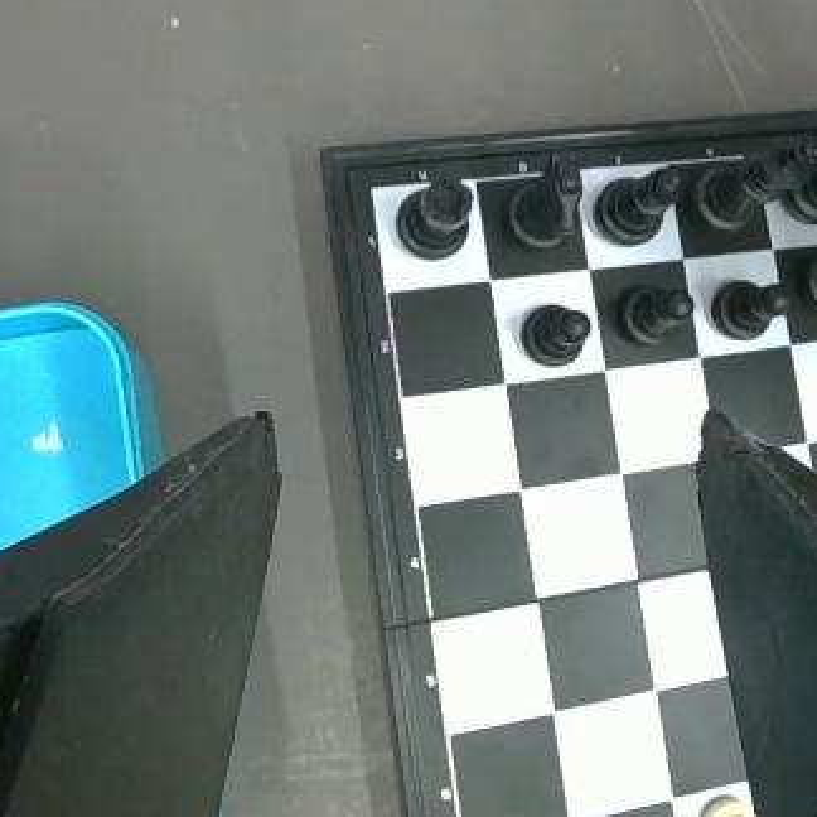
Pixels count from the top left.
[request] I'm curious how wide the black pawn at <556, 331> is. Use metres.
[reply] 0.020 metres
[request] What depth would a depth sensor at the camera report for the black pawn at <556, 331>?
1) 0.615 metres
2) 0.326 metres
3) 0.172 metres
[reply] 2) 0.326 metres
[request] What's the camera's distance to the board at <556, 666>?
1) 0.228 metres
2) 0.322 metres
[reply] 2) 0.322 metres
